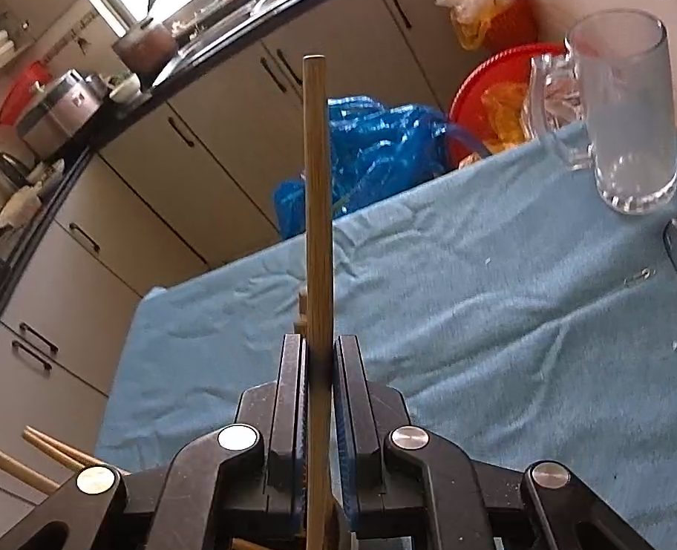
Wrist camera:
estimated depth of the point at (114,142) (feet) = 4.6
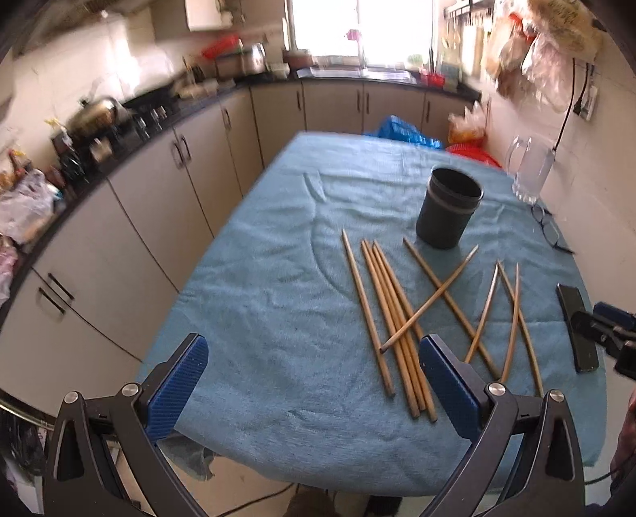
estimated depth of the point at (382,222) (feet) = 1.3
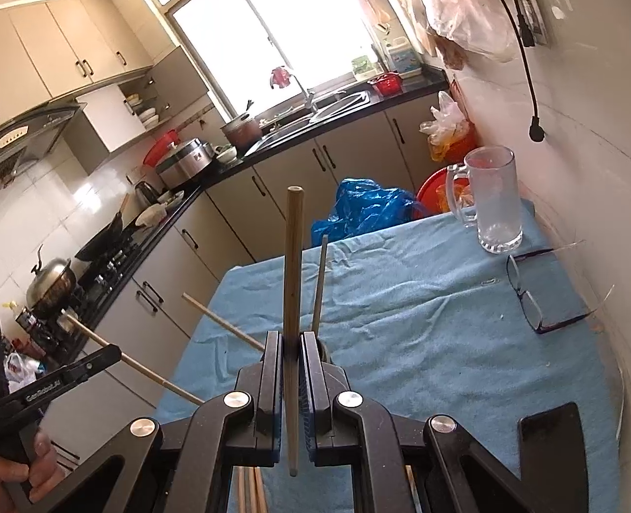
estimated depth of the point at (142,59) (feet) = 5.0
